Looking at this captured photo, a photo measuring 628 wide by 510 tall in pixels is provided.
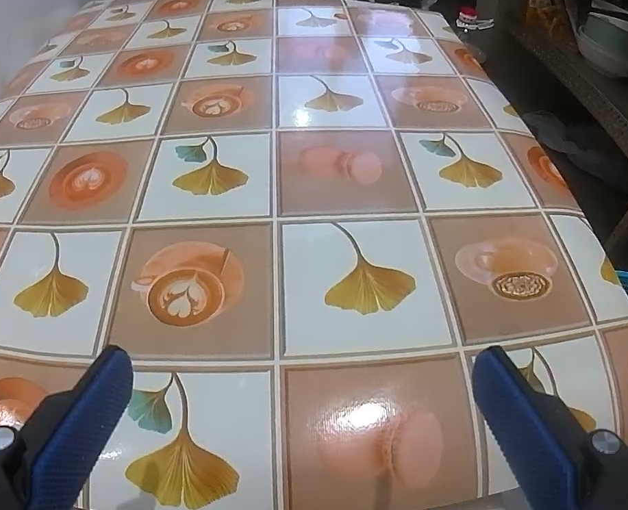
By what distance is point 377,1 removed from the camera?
1.131 metres

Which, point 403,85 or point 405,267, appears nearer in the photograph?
point 405,267

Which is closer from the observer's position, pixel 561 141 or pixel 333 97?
pixel 333 97

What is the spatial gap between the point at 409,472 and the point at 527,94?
1.275 m

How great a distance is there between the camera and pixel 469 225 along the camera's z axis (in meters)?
0.271

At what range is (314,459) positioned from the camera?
0.588 feet

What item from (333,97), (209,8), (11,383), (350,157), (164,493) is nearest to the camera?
(164,493)

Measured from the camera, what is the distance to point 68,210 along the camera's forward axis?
27.1 cm

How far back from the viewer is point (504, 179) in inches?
11.86

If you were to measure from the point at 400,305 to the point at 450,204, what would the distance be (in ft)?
0.309

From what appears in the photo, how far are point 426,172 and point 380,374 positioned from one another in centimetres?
16.4

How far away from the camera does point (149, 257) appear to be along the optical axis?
249mm

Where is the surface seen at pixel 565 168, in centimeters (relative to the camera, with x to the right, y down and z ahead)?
(71.6, -23.7, 103.1)

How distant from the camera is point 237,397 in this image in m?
0.196

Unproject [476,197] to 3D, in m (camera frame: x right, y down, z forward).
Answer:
(0.118, -0.041, 0.288)

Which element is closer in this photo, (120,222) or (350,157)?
(120,222)

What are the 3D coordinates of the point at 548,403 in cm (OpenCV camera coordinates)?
(5.3, 3.4, 8.1)

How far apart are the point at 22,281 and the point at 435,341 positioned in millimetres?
256

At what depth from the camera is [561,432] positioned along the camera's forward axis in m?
0.071

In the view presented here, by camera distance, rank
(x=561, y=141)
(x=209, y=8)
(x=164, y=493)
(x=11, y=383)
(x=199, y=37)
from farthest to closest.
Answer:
1. (x=561, y=141)
2. (x=209, y=8)
3. (x=199, y=37)
4. (x=11, y=383)
5. (x=164, y=493)

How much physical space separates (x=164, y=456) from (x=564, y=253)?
0.897ft

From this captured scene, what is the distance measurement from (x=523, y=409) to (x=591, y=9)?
1008mm

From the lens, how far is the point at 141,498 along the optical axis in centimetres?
16.2
